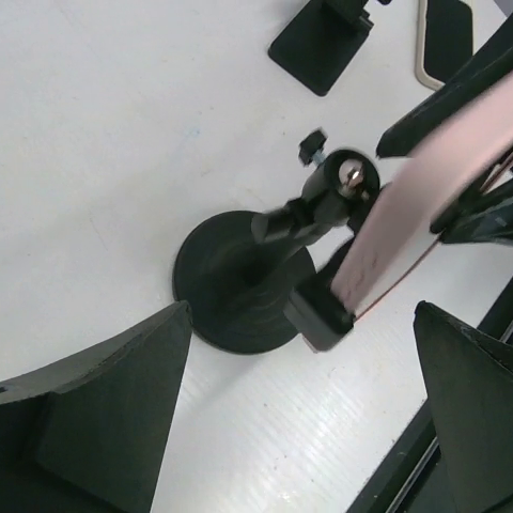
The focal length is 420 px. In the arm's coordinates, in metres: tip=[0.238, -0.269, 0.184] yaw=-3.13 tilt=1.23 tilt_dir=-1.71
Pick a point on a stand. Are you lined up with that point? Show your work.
Stand: at (242, 262)
Going straight down, the gripper lands at: (210, 356)
Error right in the image ≈ 0.016 m
Error up in the image ≈ 0.069 m
Image right, in the arm's axes = (cos(yaw), sin(yaw)) = (cos(-3.13), sin(-3.13)) = (-1.000, -0.012)
Image up, in the arm's axes = (-sin(yaw), cos(yaw)) = (0.012, -1.000)
Move = error right × image right + error up × image up = 0.016 × (-1.000, -0.012) + 0.069 × (0.012, -1.000) = (-0.015, -0.069) m
Target = tip + move = (0.238, -0.269) + (-0.015, -0.069) = (0.223, -0.338) m
Distance to move = √((-0.015)² + (-0.069)²) = 0.071 m
Lined up (within 0.02 m)? 0.071 ≥ 0.02, so no
